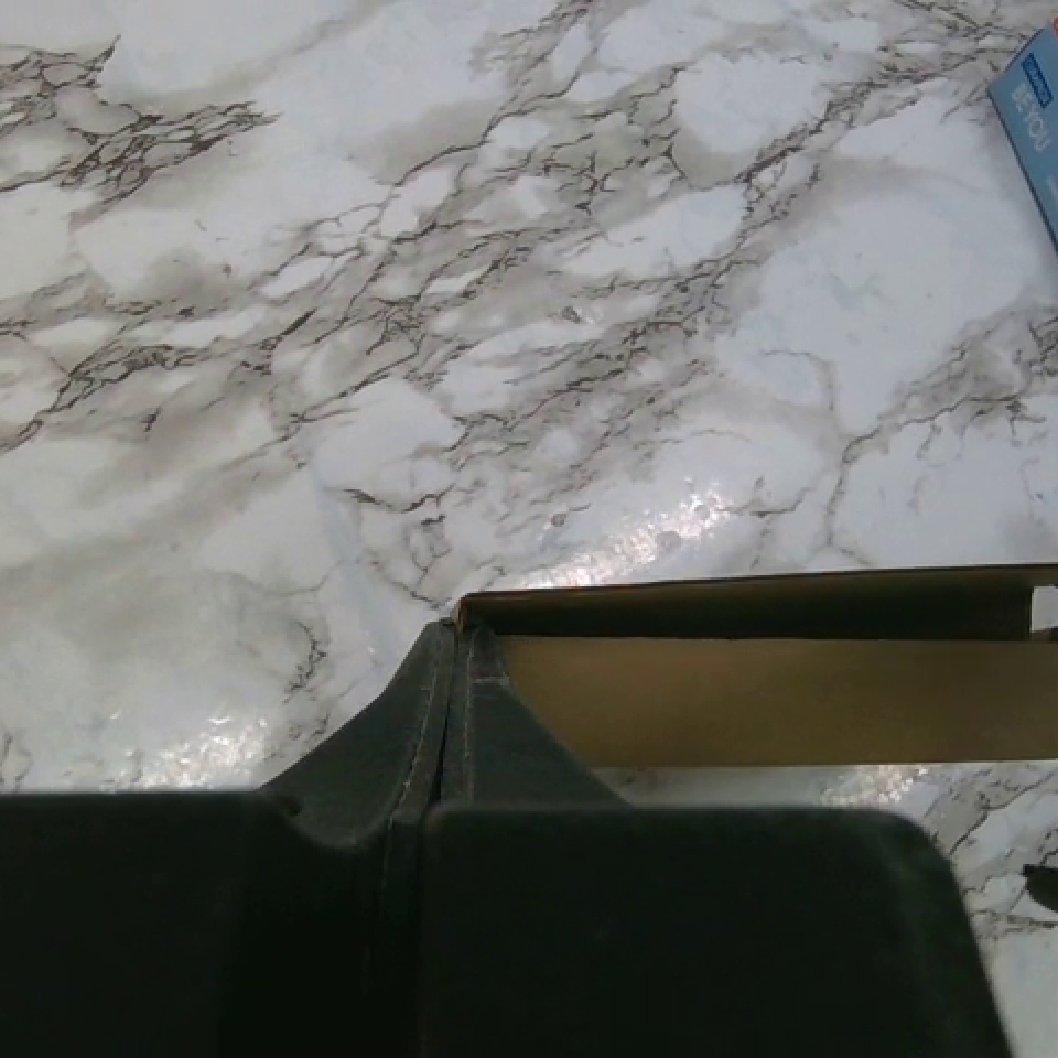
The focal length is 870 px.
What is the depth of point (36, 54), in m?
0.275
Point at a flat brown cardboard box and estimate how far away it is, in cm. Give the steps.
Location: (790, 695)
Opposite edges: (809, 576), (815, 763)
Size in pixels = √((815 − 809)² + (763 − 576)²) = 187 px
Real size ≈ 3.6 cm
Depth = focal length × real size ÷ size in pixels = 870 × 3.6 ÷ 187 = 16.7 cm
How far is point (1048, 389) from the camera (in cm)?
30.1
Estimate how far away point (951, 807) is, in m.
0.250
